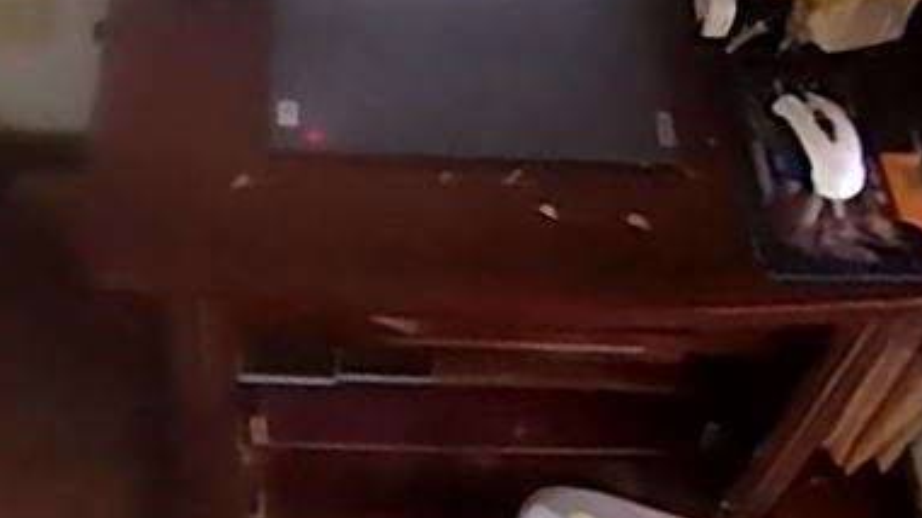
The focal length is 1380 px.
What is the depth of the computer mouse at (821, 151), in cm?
119.6
